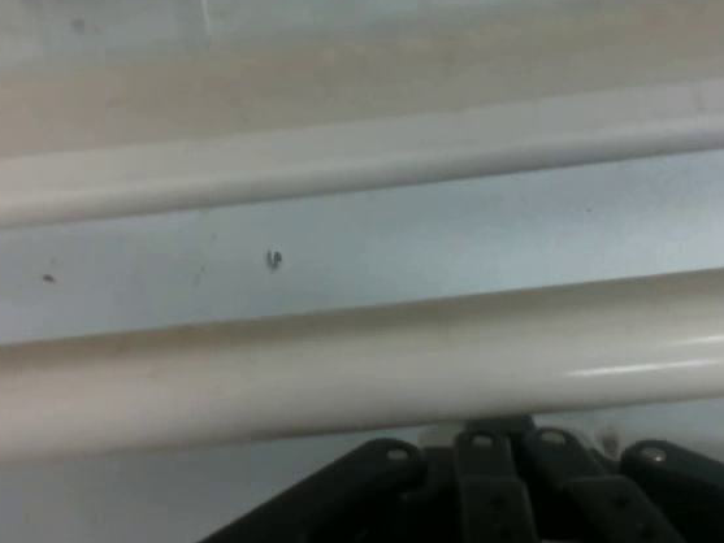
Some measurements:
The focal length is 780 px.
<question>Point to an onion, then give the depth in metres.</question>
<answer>Not found.</answer>
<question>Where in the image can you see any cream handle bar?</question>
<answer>column 355, row 368</answer>
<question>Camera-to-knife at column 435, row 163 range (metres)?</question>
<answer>Not visible.</answer>
